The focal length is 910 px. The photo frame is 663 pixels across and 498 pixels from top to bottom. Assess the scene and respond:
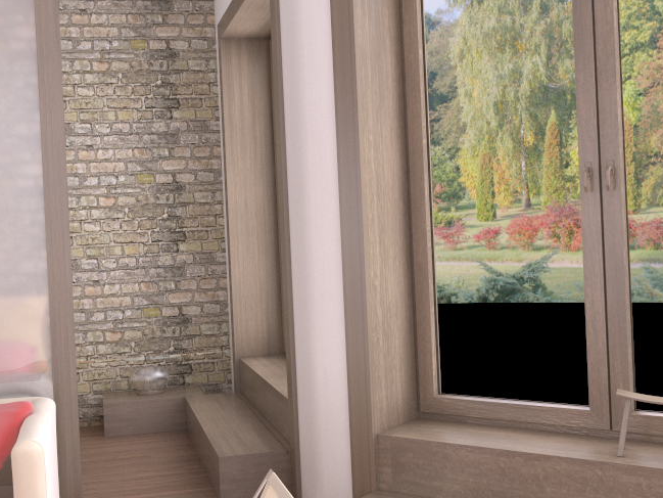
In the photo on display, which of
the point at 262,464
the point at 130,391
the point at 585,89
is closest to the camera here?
the point at 585,89

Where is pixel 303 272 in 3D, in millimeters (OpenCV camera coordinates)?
(-132, 112, 4317)

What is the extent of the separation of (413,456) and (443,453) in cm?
15

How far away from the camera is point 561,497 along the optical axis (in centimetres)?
349

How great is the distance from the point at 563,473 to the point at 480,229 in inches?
43.5

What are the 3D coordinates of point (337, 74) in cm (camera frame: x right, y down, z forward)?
(3, -76, 395)

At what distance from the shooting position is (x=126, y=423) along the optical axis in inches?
247

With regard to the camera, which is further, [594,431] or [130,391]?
[130,391]

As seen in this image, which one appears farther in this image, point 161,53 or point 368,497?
point 161,53

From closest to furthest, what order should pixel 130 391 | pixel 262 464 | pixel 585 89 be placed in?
pixel 585 89, pixel 262 464, pixel 130 391

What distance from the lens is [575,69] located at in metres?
3.73

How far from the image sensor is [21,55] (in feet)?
12.5

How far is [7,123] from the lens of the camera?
3784 mm

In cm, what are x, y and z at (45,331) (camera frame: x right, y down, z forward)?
(-123, 35, 384)

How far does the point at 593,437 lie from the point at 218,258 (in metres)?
3.71

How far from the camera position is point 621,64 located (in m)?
3.65

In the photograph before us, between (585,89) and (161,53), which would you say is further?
(161,53)

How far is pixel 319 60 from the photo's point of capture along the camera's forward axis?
404 centimetres

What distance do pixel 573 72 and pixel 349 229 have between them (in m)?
1.13

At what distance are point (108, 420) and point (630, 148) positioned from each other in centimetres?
408

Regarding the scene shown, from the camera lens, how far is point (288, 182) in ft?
14.9

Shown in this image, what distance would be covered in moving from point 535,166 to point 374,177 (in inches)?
27.0

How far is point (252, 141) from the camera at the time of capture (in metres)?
6.47
